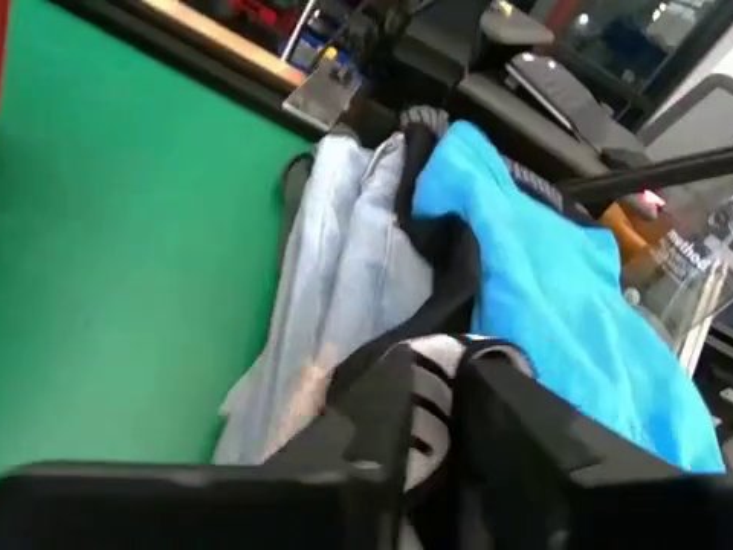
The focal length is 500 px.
- Using depth, how far is the spot at pixel (121, 416) from the spot at pixel (654, 228), in cm?
= 47.9
- Report the depth value at the spot at pixel (437, 223). Use cm.
= 29.8
- How far is the spot at pixel (654, 228) from where the picture was taken, in cm?
= 47.4
- From the camera, how far is the spot at pixel (729, 388), in cm?
= 57.2
- Is the spot at pixel (449, 77) further back in the scene than the spot at pixel (681, 491)?
= Yep
- I'd like to know the distance between the spot at pixel (449, 77) and the spot at pixel (209, 404). Use cm.
= 33.5
- Measure the spot at pixel (681, 491) to the spot at pixel (729, 388), straight line. Use cm.
= 68.8
